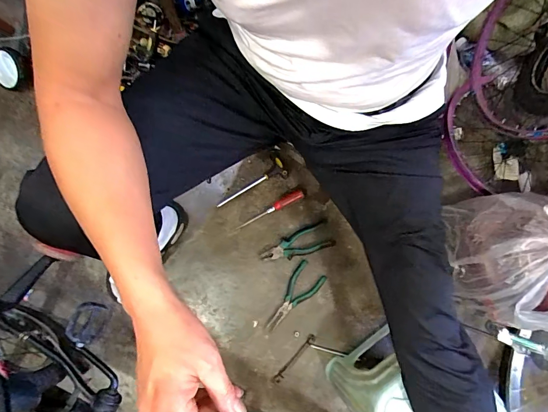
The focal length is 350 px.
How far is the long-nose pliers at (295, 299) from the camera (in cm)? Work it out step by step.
Opposite edges: (305, 259), (269, 330)
True span parallel to the image plane ≈ 20.4 cm
Apparent span = sqrt((305 - 269)^2 + (330 - 259)^2) = 80 px
Depth = focal length * true span / apparent span = 350 * 20.4 / 80 = 89.2 cm
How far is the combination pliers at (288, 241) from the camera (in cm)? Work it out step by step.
Opposite edges: (259, 258), (335, 241)
True span parallel to the image plane ≈ 20.0 cm
Apparent span = sqrt((335 - 259)^2 + (258 - 241)^2) = 78 px
Depth = focal length * true span / apparent span = 350 * 20.0 / 78 = 89.7 cm
